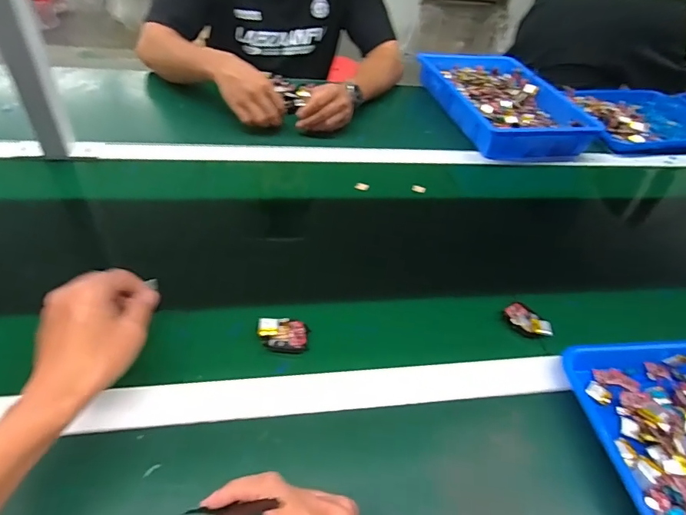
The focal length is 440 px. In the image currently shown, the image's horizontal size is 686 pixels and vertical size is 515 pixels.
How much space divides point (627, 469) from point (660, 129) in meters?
0.872

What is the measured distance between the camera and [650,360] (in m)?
0.503

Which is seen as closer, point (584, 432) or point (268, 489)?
point (268, 489)

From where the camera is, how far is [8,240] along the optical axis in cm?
66.9

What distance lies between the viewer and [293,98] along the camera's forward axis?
2.834 feet

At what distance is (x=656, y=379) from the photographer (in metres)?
0.484

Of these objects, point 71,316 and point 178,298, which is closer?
point 71,316

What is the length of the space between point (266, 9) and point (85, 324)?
2.745 feet

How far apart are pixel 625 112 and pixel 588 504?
843mm

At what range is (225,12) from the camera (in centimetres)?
93.7

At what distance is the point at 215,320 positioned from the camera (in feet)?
1.512

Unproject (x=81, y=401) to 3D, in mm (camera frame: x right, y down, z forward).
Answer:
(-194, 106, 324)

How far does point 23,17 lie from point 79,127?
265 millimetres

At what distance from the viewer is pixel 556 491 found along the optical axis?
39.4 cm

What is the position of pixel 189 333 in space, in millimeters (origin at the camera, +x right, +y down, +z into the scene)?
(-156, 77, 444)

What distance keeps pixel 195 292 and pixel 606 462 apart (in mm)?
744

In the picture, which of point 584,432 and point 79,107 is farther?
point 79,107

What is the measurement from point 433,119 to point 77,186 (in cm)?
67.6

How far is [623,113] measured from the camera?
0.923 metres

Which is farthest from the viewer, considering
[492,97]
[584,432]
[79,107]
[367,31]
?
[367,31]

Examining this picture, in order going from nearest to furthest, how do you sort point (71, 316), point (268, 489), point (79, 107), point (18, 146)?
point (268, 489)
point (71, 316)
point (18, 146)
point (79, 107)

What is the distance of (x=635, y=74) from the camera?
3.841 feet

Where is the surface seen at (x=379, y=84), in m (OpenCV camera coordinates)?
(0.075, -0.353, 0.892)
